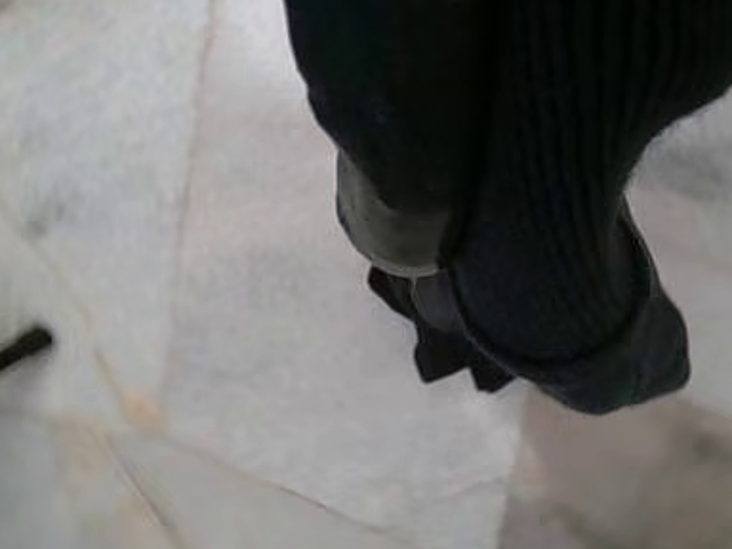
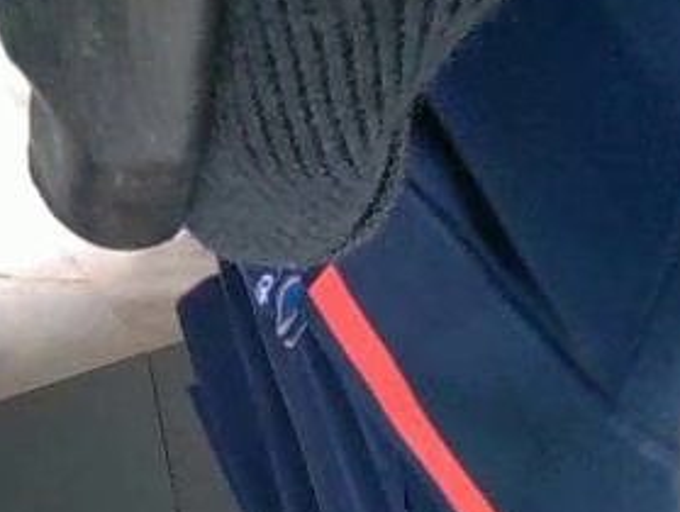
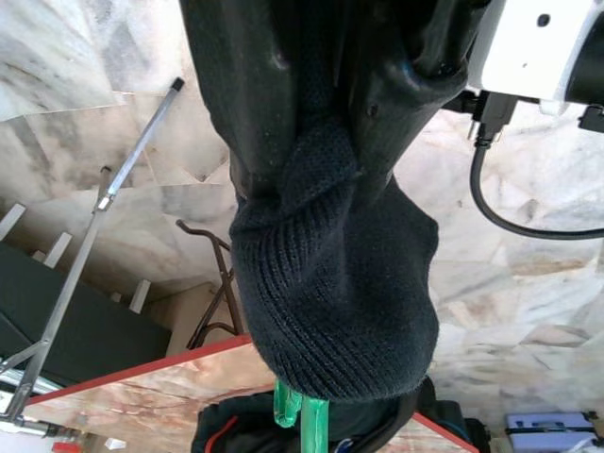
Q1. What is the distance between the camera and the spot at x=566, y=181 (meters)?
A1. 1.154 m.

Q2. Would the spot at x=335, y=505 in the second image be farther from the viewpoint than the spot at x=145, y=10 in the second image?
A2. yes

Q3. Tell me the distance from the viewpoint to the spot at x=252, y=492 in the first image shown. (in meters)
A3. Around 0.678 m.

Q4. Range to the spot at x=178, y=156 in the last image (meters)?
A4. Maybe 1.165 m.

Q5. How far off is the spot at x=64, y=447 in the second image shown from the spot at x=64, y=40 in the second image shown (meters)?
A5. ~0.899 m

